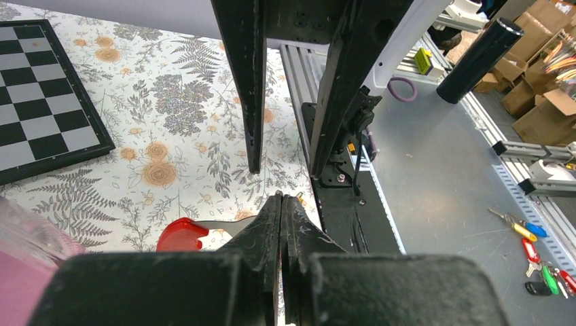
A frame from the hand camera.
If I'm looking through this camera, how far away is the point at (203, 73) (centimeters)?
57.3
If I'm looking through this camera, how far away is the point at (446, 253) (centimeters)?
48.2
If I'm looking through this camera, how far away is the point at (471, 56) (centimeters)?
70.5
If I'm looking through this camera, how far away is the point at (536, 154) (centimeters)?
72.4
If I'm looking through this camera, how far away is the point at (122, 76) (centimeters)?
50.8
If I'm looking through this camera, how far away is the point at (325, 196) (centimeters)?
47.9
